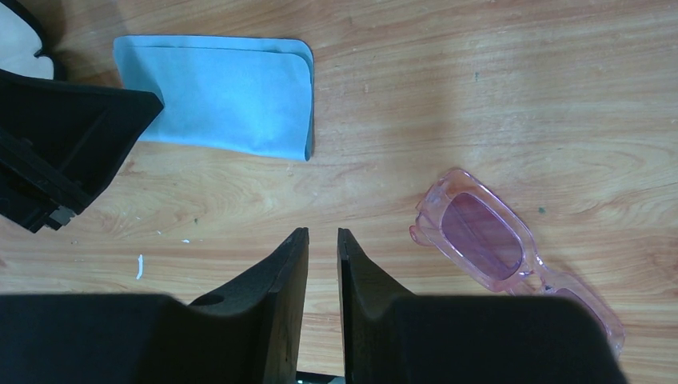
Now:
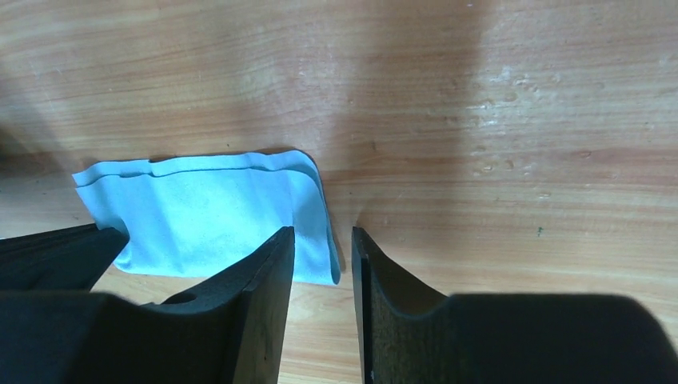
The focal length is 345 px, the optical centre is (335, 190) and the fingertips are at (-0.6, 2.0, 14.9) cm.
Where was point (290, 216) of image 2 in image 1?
[285, 96]
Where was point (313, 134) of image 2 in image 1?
[308, 18]
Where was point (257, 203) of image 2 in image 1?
[261, 82]
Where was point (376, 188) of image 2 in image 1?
[354, 57]
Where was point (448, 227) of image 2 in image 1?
[410, 85]
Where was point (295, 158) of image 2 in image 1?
[296, 45]
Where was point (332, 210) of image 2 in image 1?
[320, 85]
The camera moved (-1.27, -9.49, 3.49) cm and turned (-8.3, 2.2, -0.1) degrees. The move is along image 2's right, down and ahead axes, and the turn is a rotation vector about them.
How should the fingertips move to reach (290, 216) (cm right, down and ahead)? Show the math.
Same point in image 1: (285, 96)
Lens distortion: small
Without the rotation = (285, 96) rotated by (8.3, -2.2, 0.1) degrees = (269, 39)
Disparity in y = 39 − 216 = -177 px
Pixels from centre = 39 − 190 = -151 px
Depth = (focal length × move down − pixels from centre × move ahead) / disparity = (345 × (-9.49) − (-151) × 3.49) / (-177) = (-3274.05 − (-526.99)) / (-177) = -2747.06 / (-177) = 15.5 cm
Right of the camera = (x − centre x) × depth / focal length = (290 − 335) × 15.5 / 345 = -2.0 cm
Down from the camera = (y − centre y) × depth / focal length = (216 − 190) × 15.5 / 345 = 1.2 cm
Offset = (right, down, depth) − fingertips = (-2.0, 1.2, 15.5) − (-0.6, 2.0, 14.9) = (-1.4, -0.8, 0.6) cm
Between the fingers? maybe
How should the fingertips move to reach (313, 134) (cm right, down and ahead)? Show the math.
Same point in image 1: (308, 18)
Lens distortion: small
Without the rotation = (308, 18) rotated by (8.3, -2.2, 0.1) degrees = (292, -51)
Disparity in y = -51 − 134 = -185 px
Pixels from centre = -51 − 190 = -241 px
Depth = (focal length × move down − pixels from centre × move ahead) / disparity = (345 × (-9.49) − (-241) × 3.49) / (-185) = (-3274.05 − (-841.09)) / (-185) = -2432.96 / (-185) = 13.2 cm
Right of the camera = (x − centre x) × depth / focal length = (313 − 335) × 13.2 / 345 = -0.8 cm
Down from the camera = (y − centre y) × depth / focal length = (134 − 190) × 13.2 / 345 = -2.1 cm
Offset = (right, down, depth) − fingertips = (-0.8, -2.1, 13.2) − (-0.6, 2.0, 14.9) = (-0.2, -4.1, -1.7) cm
Between the fingers? no
